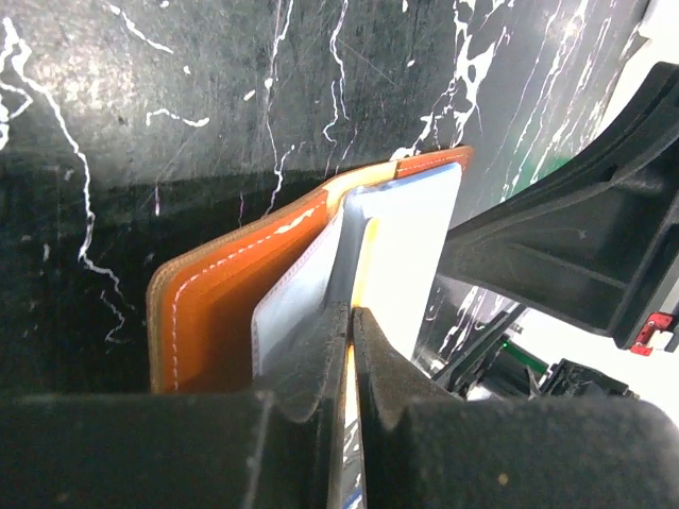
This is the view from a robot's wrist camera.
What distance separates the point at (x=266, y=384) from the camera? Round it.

8 cm

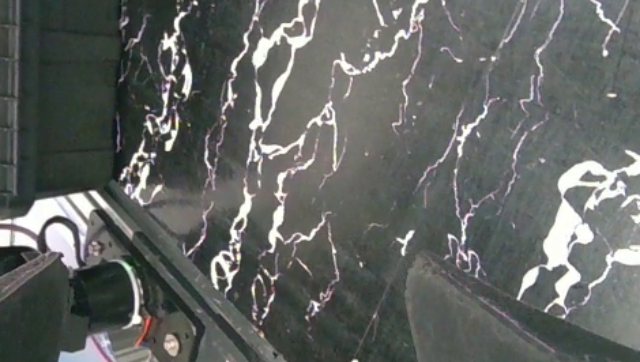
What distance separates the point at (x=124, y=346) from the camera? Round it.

57 cm

